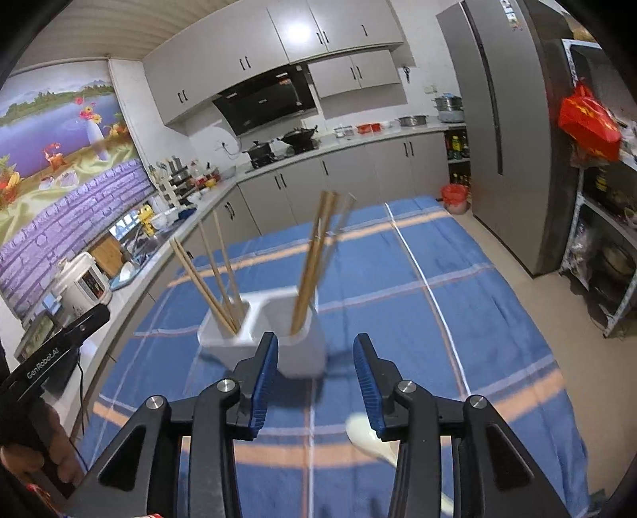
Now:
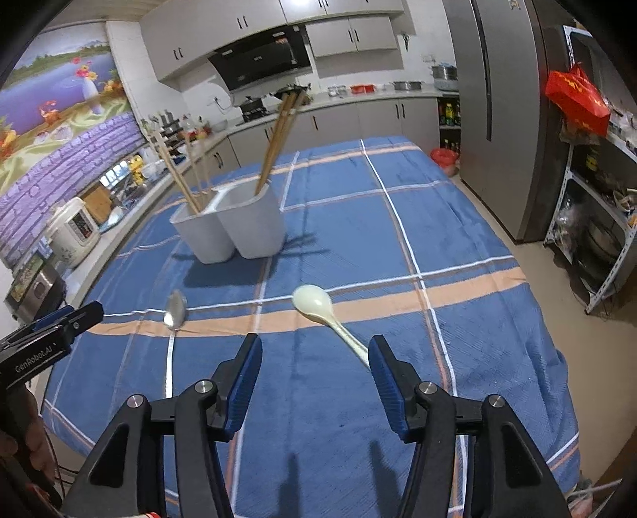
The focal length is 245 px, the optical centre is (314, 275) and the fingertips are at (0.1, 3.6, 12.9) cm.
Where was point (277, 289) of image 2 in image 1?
[327, 418]
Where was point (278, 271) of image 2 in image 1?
[326, 397]
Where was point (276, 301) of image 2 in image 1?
[329, 434]
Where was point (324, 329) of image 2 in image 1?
[382, 466]
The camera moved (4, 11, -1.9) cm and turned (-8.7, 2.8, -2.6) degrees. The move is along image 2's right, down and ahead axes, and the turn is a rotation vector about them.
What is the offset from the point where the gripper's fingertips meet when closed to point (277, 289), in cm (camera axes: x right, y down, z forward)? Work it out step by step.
Match in image 1: (327, 418)
Lens distortion: too large to triangulate
Depth ≈ 29.0 cm
Right of the camera = (x - centre x) · depth / focal length = (277 - 314) · 29.0 / 245 = -4.4 cm
Down from the camera = (y - centre y) · depth / focal length = (289 - 275) · 29.0 / 245 = 1.7 cm
Offset = (right, down, depth) - fingertips = (-4.4, 1.7, 29.0) - (0.1, 3.6, 12.9) = (-4.5, -1.9, 16.1) cm
If I closed now, would that point be between the fingertips? no
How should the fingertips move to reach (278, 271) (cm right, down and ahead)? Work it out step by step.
Match in image 1: (326, 397)
Lens distortion: too large to triangulate
Depth ≈ 31.0 cm
Right of the camera = (x - centre x) · depth / focal length = (278 - 314) · 31.0 / 245 = -4.6 cm
Down from the camera = (y - centre y) · depth / focal length = (271 - 275) · 31.0 / 245 = -0.5 cm
Offset = (right, down, depth) - fingertips = (-4.6, -0.5, 31.0) - (0.1, 3.6, 12.9) = (-4.7, -4.1, 18.1) cm
If I closed now, would that point be between the fingertips? no
